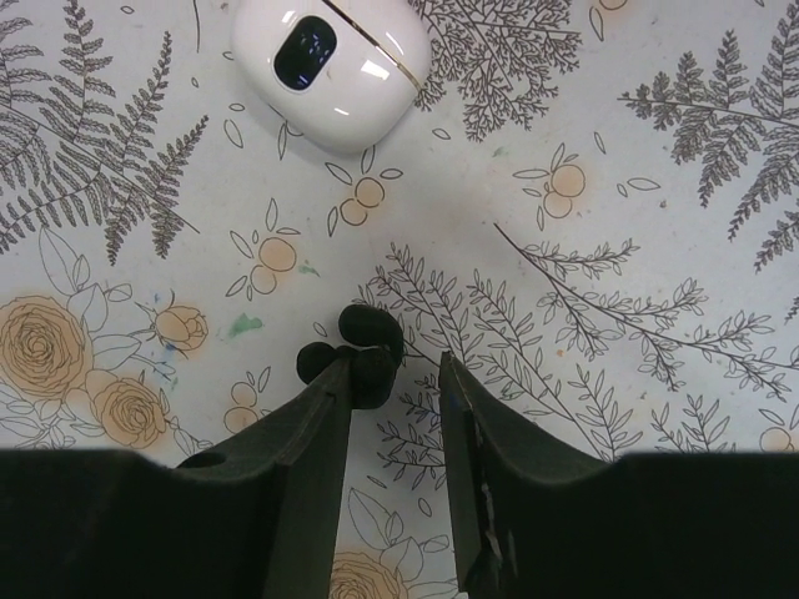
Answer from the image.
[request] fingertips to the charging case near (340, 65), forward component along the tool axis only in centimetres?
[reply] 4.9
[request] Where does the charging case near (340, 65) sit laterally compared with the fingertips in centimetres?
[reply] left 1.4
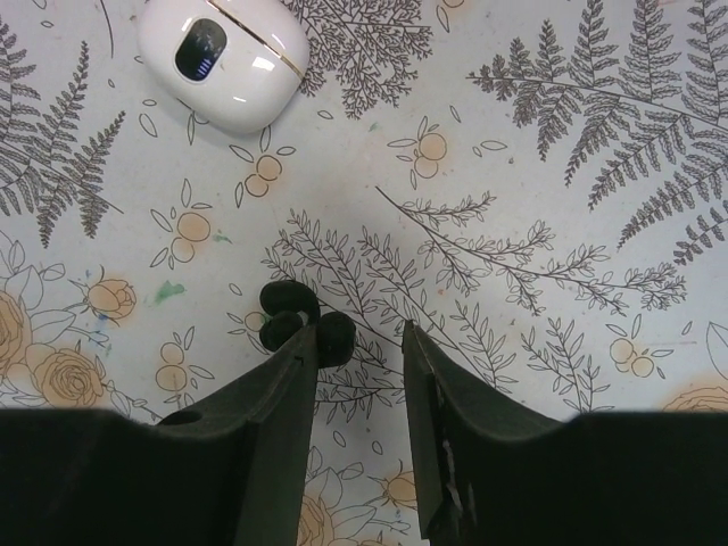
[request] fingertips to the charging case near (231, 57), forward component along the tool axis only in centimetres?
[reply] 6.1
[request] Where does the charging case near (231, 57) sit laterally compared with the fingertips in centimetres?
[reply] left 4.1
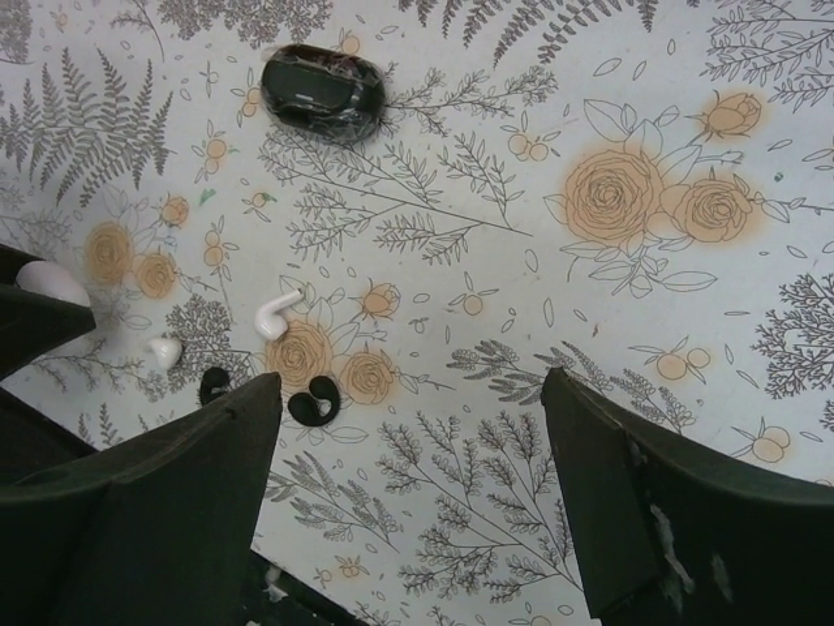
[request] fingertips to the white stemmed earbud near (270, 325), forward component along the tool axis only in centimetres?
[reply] 8.5
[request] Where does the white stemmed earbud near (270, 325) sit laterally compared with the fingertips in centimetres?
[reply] left 7.5
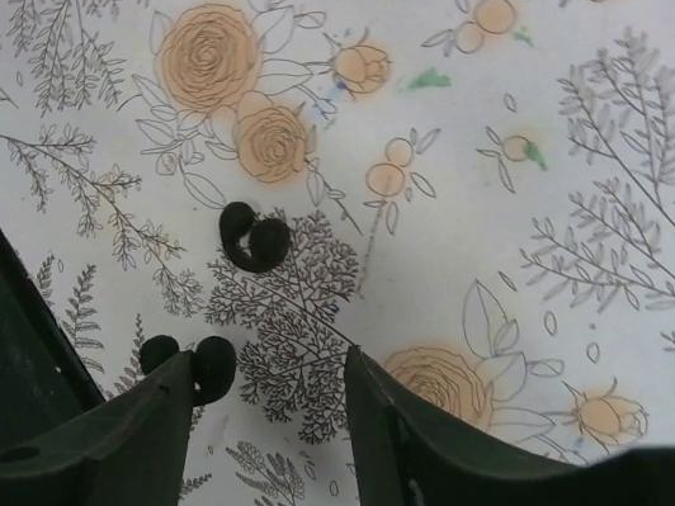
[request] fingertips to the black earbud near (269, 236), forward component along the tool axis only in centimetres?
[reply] 4.5
